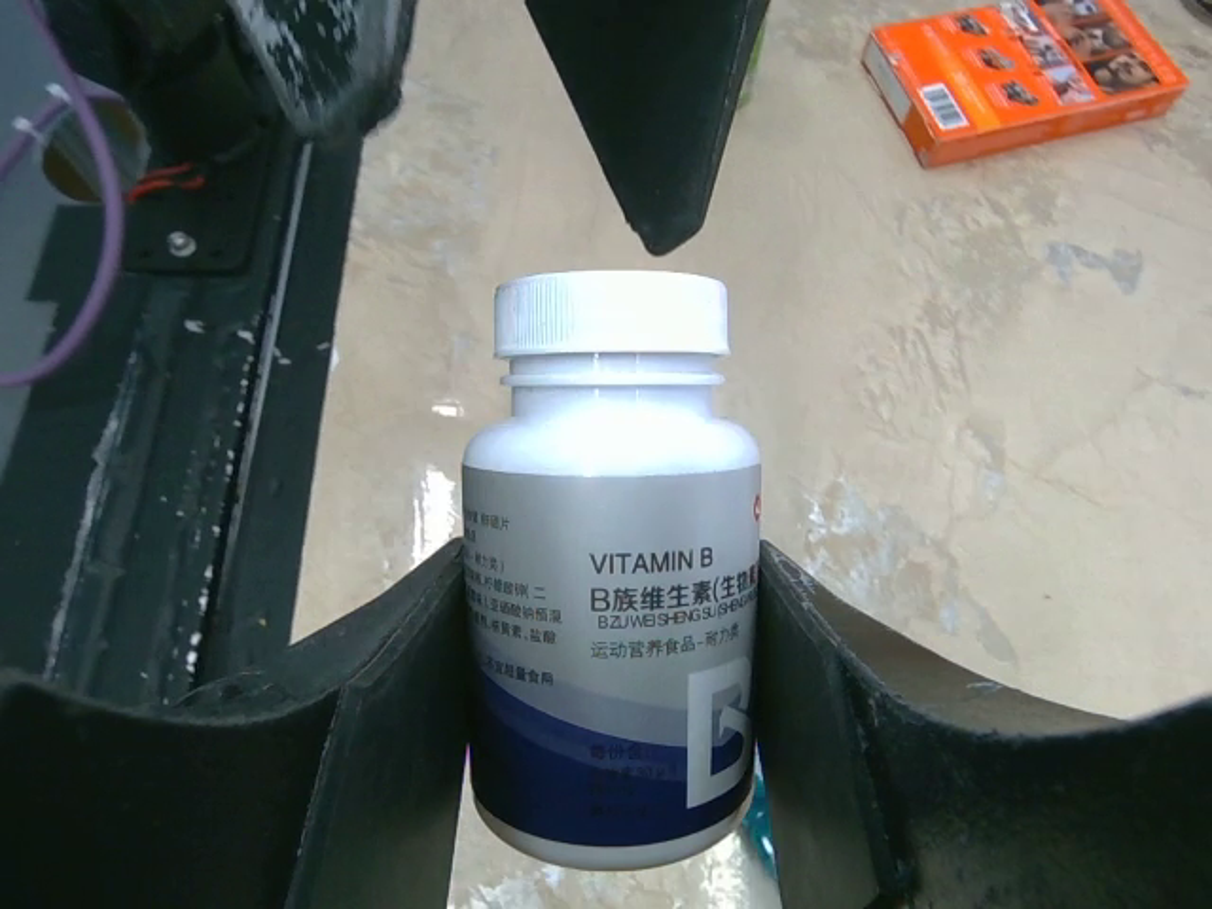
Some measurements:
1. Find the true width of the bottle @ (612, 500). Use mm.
45
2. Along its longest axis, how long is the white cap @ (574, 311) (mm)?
36
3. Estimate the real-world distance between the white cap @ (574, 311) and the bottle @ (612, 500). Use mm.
27
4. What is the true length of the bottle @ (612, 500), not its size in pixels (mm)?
87
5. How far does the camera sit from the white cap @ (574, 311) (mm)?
106
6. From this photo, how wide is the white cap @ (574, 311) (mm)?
12
